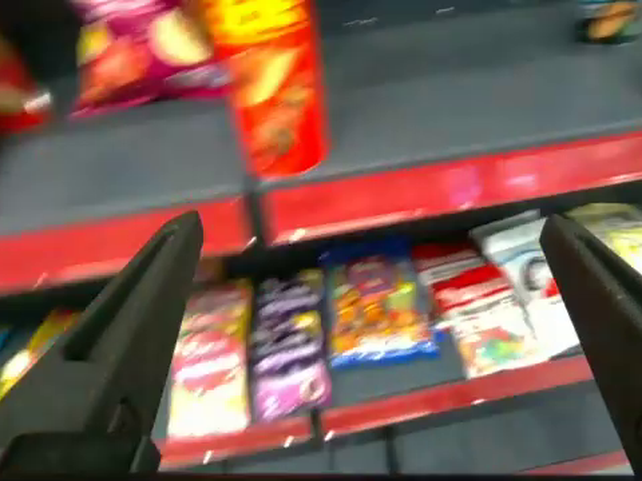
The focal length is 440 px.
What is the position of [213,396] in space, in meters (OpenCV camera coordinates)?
(-0.157, 0.231, 0.648)

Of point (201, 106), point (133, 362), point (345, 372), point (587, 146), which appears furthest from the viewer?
point (345, 372)

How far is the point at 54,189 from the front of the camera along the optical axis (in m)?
0.377

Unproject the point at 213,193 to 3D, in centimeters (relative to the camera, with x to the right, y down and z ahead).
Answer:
(-8.1, -3.6, 33.7)

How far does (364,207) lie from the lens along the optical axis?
34.0 centimetres

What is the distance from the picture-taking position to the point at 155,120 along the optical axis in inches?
17.61

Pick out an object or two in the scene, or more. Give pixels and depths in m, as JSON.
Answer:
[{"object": "red can", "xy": [274, 87], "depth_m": 0.297}]

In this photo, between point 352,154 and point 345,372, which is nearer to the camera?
point 352,154

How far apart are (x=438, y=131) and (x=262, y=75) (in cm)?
15.9

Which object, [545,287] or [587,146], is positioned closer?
[587,146]

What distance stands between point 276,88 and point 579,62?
34.0 cm

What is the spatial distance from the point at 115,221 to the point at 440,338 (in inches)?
20.39

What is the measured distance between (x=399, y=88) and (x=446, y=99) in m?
0.051

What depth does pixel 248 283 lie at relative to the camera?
2.585 feet

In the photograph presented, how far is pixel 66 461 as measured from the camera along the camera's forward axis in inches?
2.48

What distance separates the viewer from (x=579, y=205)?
0.837 meters

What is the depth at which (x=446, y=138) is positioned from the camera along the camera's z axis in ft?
1.171

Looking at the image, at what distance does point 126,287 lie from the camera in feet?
0.318
